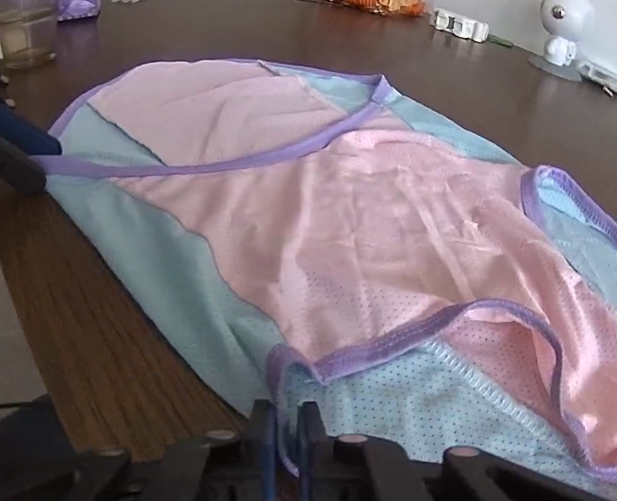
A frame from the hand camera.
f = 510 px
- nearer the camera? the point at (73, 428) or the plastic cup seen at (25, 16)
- The point at (73, 428)
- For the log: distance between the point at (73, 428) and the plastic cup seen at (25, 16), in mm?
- 483 mm
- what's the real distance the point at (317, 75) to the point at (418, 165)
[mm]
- 187 mm
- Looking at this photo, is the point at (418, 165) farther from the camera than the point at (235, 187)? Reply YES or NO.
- YES
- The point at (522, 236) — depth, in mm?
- 263 mm
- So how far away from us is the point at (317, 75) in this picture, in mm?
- 463 mm
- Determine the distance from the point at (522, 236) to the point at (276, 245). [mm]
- 134 mm
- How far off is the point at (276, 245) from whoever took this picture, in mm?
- 239 mm
